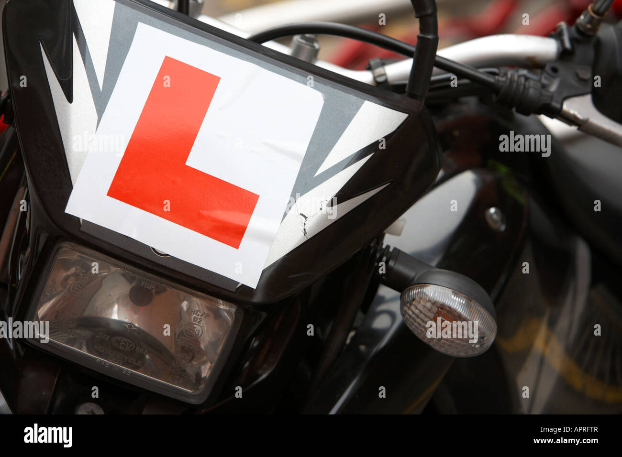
1. Looking at this photo, what's the depth of the red l letter?
53.6 cm
2. Camera-to-white sticker on fairing at [196, 154] range?
53.6 cm
3. What's the z-distance of the clear lens at [133, 323] from the camera?
55.2 cm
4. Okay, pixel [513, 366] versus pixel [7, 357]: which one's closer to the camera?
pixel [7, 357]
5. Depth of pixel [110, 288] from the viewer?
54.9 cm
